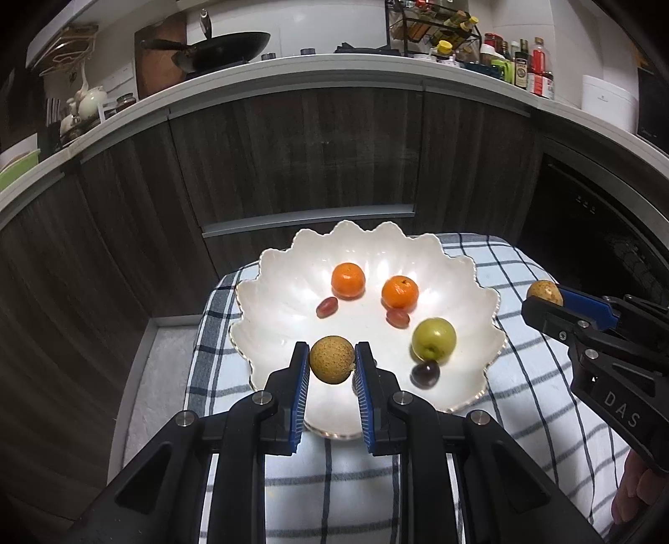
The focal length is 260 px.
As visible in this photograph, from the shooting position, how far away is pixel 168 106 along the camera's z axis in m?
0.391

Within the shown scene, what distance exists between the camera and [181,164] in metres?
0.499

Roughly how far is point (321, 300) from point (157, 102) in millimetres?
572

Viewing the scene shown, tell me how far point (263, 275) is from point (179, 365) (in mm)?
761

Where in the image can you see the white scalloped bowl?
[480, 293]

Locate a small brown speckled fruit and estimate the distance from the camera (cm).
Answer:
[332, 359], 10.9 cm

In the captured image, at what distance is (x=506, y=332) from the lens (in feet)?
0.921

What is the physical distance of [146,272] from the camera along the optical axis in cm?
69.9

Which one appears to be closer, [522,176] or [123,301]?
[522,176]

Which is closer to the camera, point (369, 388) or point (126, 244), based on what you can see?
point (369, 388)

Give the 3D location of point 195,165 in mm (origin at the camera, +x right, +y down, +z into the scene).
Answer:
(-330, -288, 510)

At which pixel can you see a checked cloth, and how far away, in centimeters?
(530,402), 20.4 centimeters

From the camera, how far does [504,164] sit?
55.6 cm

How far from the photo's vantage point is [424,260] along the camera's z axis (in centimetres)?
33.2

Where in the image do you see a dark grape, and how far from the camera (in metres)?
(425, 373), 0.227 metres

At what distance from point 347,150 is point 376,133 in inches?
3.23

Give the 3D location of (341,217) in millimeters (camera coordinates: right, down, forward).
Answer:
(27, -174, 645)

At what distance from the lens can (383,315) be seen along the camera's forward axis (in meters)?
0.311

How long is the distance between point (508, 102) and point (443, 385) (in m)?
0.710

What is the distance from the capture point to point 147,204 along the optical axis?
0.548 metres

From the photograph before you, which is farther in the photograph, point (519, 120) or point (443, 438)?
point (519, 120)

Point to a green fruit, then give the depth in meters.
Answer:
(433, 338), 0.235 meters
